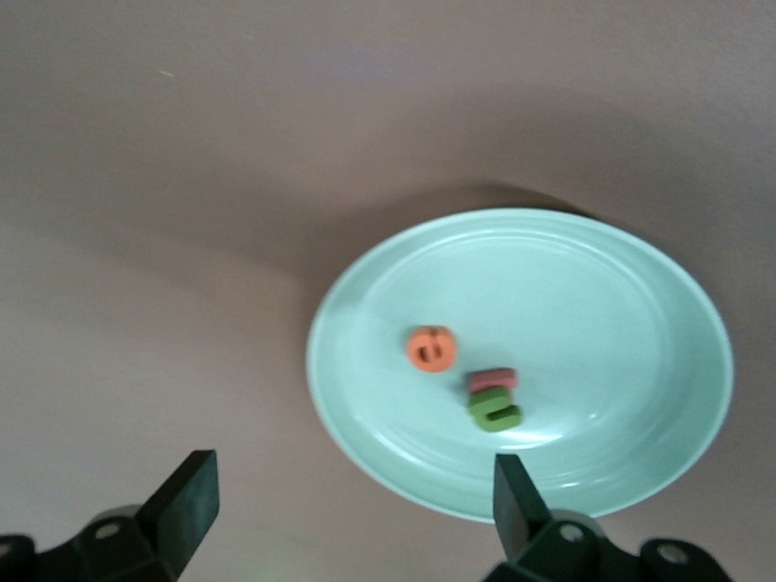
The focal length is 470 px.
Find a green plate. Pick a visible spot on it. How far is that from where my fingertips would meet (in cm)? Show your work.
Where the fingertips would meet: at (360, 463), depth: about 16.4 cm
Green plate: at (631, 352), depth: about 22.6 cm
Forward = object depth - fingertip depth = 22.6 - 16.4 = 6.2 cm
Right of the fingertips: about 12.7 cm
Down from the fingertips: about -3.1 cm
Total distance = sqrt(forward^2 + right^2 + down^2) = sqrt(6.2^2 + 12.7^2 + (-3.1)^2) = 14.5 cm
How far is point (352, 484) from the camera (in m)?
0.325
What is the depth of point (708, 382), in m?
0.210
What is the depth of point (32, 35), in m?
0.210
